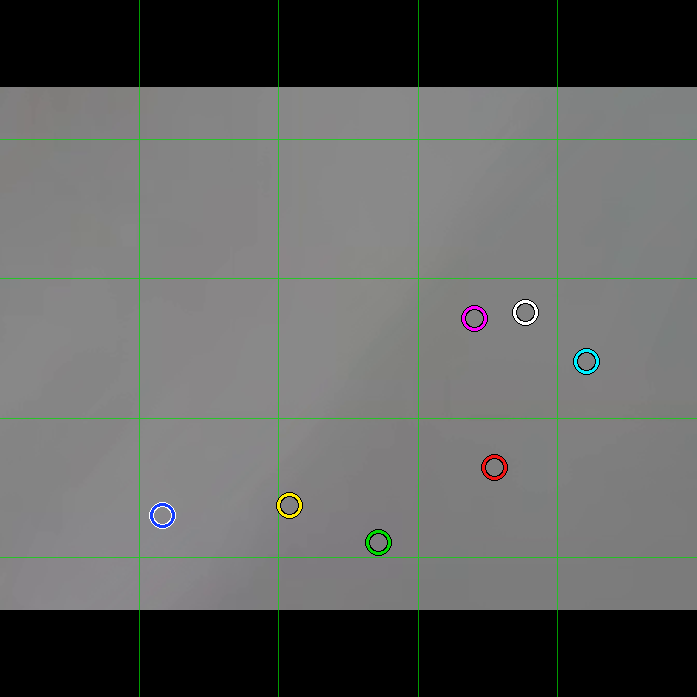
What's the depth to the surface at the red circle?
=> 0.444 m
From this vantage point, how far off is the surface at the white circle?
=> 0.454 m
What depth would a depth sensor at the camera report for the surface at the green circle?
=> 0.458 m
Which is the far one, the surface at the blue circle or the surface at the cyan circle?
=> the surface at the blue circle
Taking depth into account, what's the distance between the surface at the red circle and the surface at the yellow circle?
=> 0.086 m
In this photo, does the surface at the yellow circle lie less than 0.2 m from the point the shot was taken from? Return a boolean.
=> false
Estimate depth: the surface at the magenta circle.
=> 0.464 m
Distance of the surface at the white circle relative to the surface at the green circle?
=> 0.100 m
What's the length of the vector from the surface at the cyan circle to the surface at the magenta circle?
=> 0.048 m
